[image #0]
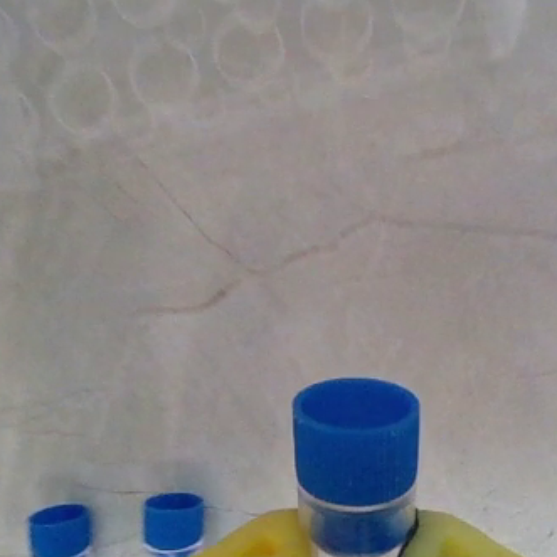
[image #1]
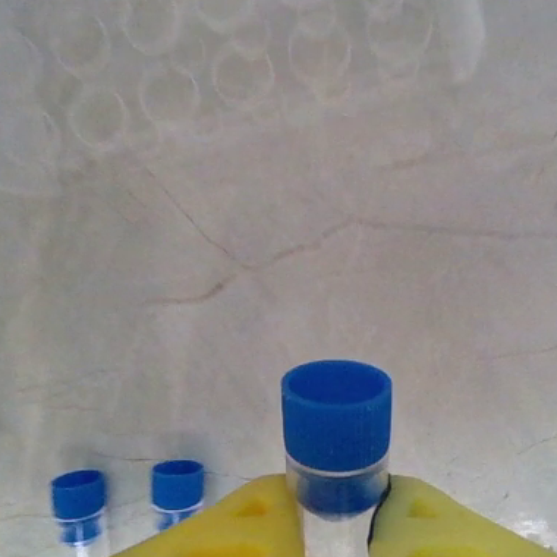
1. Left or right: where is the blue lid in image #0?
left
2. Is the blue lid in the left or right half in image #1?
left
